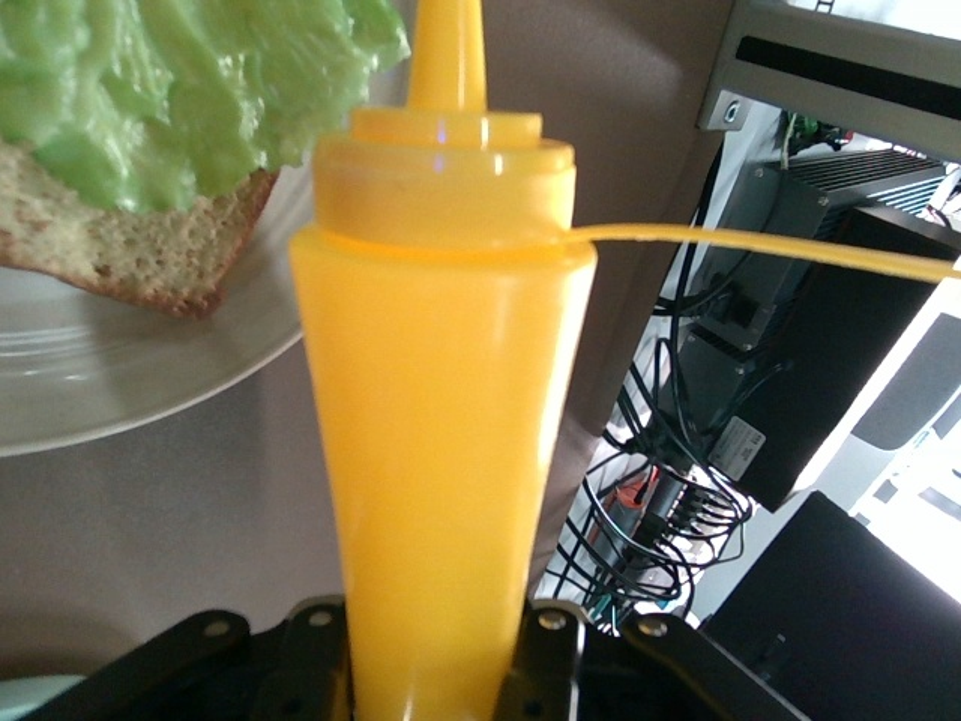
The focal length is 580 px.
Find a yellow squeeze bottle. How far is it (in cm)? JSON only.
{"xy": [439, 277], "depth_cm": 6.7}
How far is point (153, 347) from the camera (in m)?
0.173
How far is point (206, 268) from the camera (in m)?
0.160
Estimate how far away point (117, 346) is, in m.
0.168
